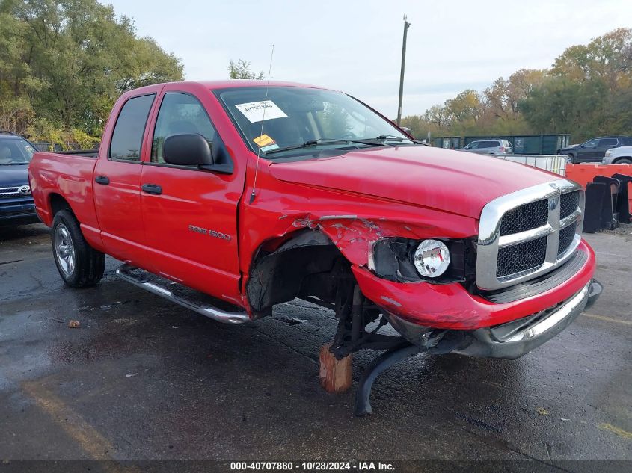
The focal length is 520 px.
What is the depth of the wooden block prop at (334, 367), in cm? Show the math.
Endpoints: (330, 343), (330, 392)
True size: about 30.8 cm
Size in pixels = 392 - 343 = 49 px
Distance from the camera = focal length * true size / size in pixels = 520 * 30.8 / 49 = 326.9 cm
